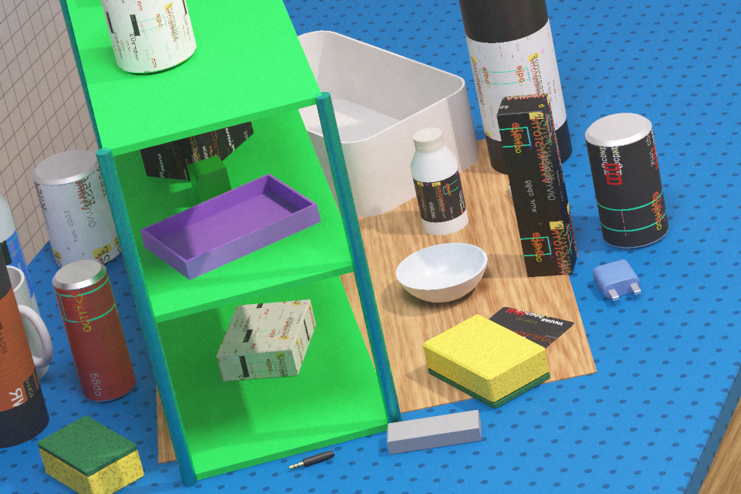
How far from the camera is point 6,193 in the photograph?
352.9cm

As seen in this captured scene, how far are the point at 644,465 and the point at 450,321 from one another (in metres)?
0.351

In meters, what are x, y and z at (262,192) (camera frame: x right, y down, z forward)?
(-0.101, -0.051, 2.851)

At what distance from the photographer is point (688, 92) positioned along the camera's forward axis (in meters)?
3.275

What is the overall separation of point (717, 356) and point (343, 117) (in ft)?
2.393

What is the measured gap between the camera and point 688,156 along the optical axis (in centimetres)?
314.3

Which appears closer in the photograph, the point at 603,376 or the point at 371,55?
the point at 603,376

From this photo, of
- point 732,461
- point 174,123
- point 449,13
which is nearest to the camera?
point 174,123

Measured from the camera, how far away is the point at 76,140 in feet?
12.095

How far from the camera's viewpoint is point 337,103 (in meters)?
3.411

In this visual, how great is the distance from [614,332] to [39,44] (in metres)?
1.023

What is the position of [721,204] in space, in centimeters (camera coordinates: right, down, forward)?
(35.2, -4.2, 303.7)

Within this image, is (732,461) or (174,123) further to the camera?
(732,461)

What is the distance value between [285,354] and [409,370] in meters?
0.118

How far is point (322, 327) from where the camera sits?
2.957 meters

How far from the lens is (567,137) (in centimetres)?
318.6

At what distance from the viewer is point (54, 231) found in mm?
3163

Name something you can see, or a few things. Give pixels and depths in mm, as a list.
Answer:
- block [434,432]: 2731 mm
- card [532,325]: 2895 mm
